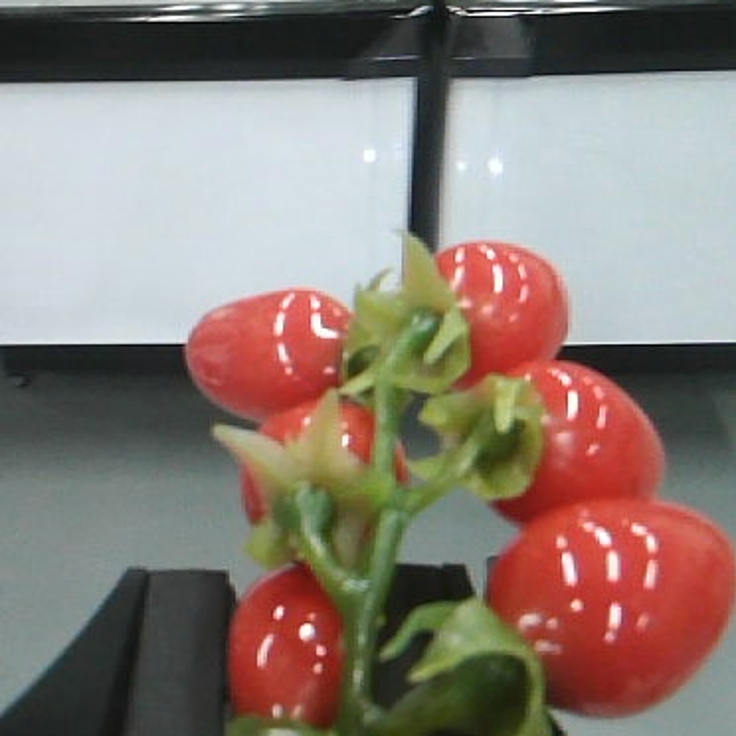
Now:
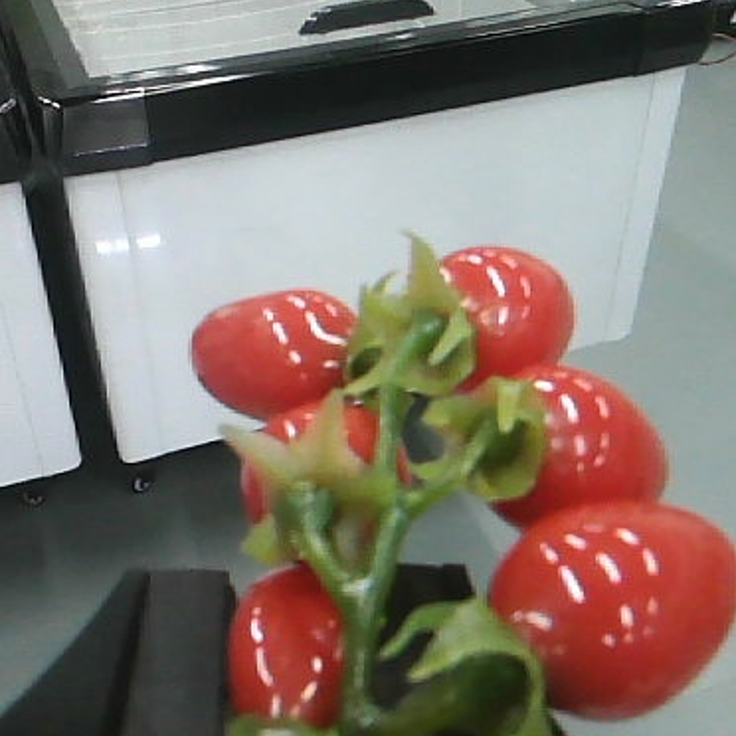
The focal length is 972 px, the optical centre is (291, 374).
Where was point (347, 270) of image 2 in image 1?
[684, 210]
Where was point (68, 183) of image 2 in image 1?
[453, 83]
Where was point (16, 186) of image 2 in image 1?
[413, 81]
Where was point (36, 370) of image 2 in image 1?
[386, 246]
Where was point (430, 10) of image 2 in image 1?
out of view
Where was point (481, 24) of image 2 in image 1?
out of view
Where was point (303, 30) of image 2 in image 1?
out of view
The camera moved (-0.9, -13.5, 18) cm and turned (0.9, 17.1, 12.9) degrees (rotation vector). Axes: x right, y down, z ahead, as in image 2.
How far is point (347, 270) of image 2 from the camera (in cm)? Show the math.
Match in image 1: (684, 210)
Lens distortion: small
With the camera's turn undone = (684, 210) rotated by (-0.9, -17.1, -12.9) degrees = (336, 189)
Shift in y = 189 - 270 = -81 px
Pixels from centre = 189 - 374 = -185 px
Depth = (focal length * move down - pixels from centre * move ahead) / shift = (972 * (-13.5) - (-185) * 18) / (-81) = (-13122 - (-3330)) / (-81) = -9792 / (-81) = 120.9 cm
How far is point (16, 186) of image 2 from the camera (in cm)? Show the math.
Match in image 1: (413, 81)
Lens distortion: small
With the camera's turn undone = (413, 81) rotated by (-0.9, -17.1, -12.9) degrees = (55, 106)
Shift in y = 106 - 186 = -80 px
Pixels from centre = 106 - 374 = -268 px
Depth = (focal length * move down - pixels from centre * move ahead) / shift = (972 * (-13.5) - (-268) * 18) / (-80) = (-13122 - (-4824)) / (-80) = -8298 / (-80) = 103.7 cm
